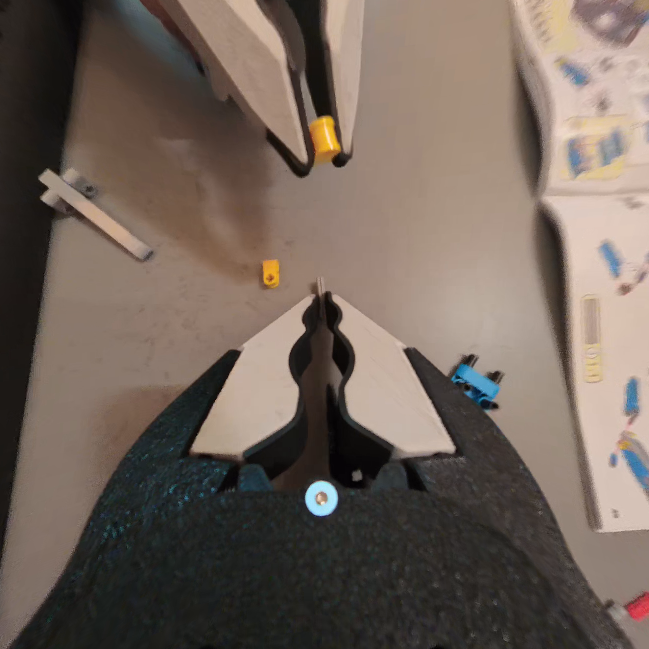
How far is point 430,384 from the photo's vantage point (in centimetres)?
8.1

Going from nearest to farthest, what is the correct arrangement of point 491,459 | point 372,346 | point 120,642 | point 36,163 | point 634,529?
point 120,642 < point 491,459 < point 372,346 < point 634,529 < point 36,163

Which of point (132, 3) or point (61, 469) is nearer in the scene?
point (61, 469)

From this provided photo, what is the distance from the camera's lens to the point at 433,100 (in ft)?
0.57

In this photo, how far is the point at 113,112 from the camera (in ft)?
0.58

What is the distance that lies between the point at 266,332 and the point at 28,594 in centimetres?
19.2

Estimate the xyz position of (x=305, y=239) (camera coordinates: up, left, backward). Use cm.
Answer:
(5.2, 1.2, -16.5)

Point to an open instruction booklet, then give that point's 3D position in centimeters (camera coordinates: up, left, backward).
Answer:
(597, 316), at (0.5, -14.8, -14.8)

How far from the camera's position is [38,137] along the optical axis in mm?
163

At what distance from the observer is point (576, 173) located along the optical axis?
15.8cm

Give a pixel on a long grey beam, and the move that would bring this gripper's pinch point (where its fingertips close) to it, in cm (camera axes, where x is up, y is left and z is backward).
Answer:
(95,214), offset (4.8, 13.0, -0.3)

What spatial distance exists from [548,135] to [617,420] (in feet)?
0.54

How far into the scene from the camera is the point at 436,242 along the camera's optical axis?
164 millimetres

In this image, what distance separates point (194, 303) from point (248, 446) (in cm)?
12.0

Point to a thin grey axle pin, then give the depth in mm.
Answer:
[319, 284], 159 mm

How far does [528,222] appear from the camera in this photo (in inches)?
6.47

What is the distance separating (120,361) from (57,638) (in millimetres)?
146

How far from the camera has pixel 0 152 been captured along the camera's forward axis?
0.497 ft

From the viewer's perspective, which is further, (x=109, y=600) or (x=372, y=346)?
(x=372, y=346)

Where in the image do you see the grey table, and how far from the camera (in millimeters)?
(439,210), 166 millimeters

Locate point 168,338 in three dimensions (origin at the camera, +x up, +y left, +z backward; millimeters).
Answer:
(-8, 91, -158)
